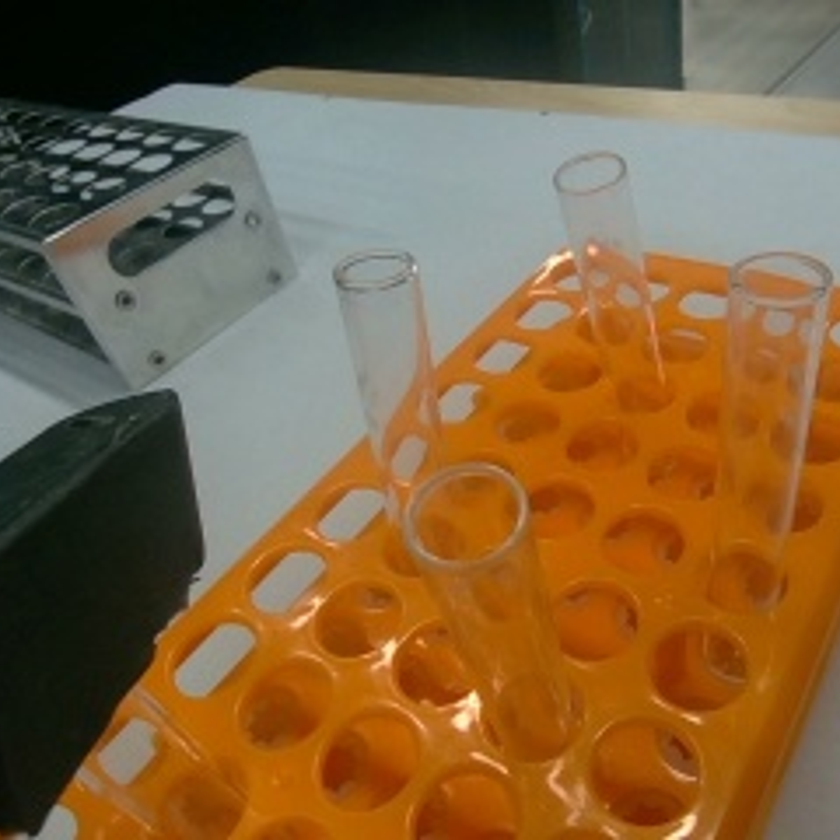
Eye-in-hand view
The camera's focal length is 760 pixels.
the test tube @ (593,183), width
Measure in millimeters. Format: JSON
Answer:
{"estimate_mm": 13}
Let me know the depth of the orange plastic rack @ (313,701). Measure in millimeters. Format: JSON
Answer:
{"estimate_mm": 155}
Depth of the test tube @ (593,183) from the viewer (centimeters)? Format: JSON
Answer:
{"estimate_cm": 15.9}
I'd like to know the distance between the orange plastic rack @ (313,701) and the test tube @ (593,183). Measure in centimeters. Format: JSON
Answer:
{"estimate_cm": 12.1}
